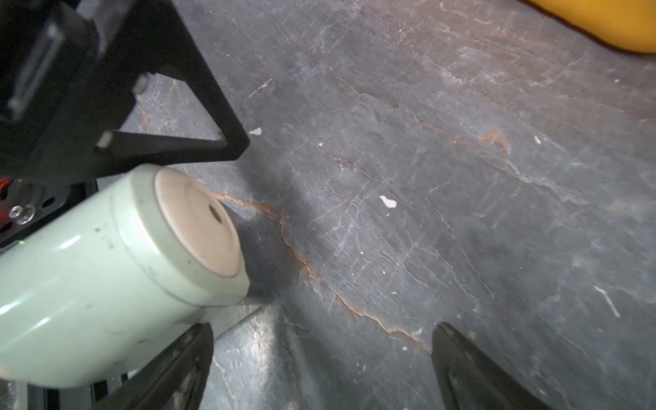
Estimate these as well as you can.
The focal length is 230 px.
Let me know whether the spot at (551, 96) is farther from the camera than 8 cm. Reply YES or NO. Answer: YES
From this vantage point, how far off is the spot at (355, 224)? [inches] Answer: 5.8 in
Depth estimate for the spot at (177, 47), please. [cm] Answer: 7.0 cm
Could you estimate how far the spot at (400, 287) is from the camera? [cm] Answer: 13.2 cm
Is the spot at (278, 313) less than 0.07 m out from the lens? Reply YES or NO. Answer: NO
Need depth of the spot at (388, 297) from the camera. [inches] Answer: 5.2 in
